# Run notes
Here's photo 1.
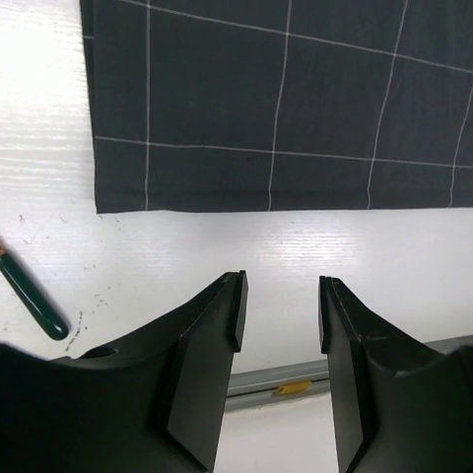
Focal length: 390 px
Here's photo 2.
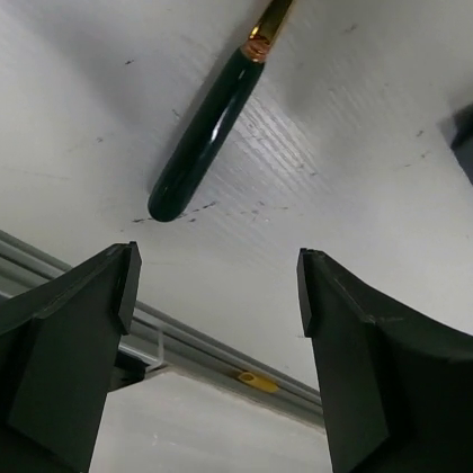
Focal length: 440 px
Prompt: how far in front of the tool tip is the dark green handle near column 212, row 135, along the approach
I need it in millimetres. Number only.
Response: 34

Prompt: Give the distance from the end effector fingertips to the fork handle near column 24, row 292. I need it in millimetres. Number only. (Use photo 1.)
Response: 242

